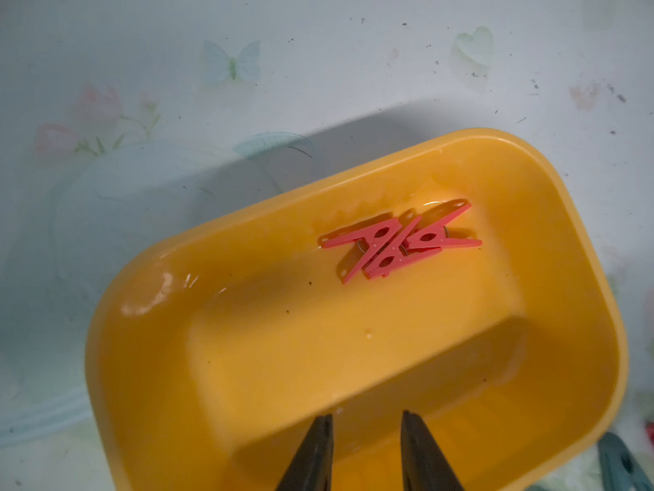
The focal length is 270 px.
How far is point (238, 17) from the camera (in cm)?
20.5
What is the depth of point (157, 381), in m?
0.14
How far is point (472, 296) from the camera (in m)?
0.20
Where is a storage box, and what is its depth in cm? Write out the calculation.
Position in the image: (145, 340)
Endpoints: (104, 449), (602, 269)
Apparent span = sqrt((602 - 104)**2 + (449 - 269)**2) = 530 px
True span ~ 24.5 cm
Depth = focal length * true span / apparent span = 270 * 24.5 / 530 = 12.5 cm
